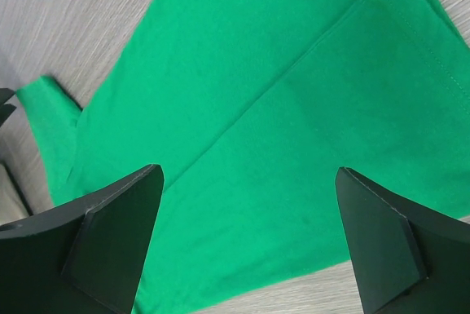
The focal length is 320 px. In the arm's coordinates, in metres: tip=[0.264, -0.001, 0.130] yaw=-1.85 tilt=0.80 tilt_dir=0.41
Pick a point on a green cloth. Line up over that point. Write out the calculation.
Green cloth: pixel (285, 59)
Spot straight below the gripper: (332, 121)
Offset right in the image ≈ -0.042 m
Offset up in the image ≈ 0.043 m
Image right, in the arm's axes = (cos(yaw), sin(yaw)) = (cos(-1.85), sin(-1.85)) = (-0.276, -0.961)
Image up, in the arm's axes = (-sin(yaw), cos(yaw)) = (0.961, -0.276)
Move = offset right * image right + offset up * image up = -0.042 * (-0.276, -0.961) + 0.043 * (0.961, -0.276) = (0.053, 0.028) m
Goal = tip + move = (0.264, -0.001) + (0.053, 0.028) = (0.317, 0.027) m
Distance to move = sqrt(0.053^2 + 0.028^2) = 0.060 m
Lined up to begin with (within 0.02 m)? 0.060 >= 0.02, so no
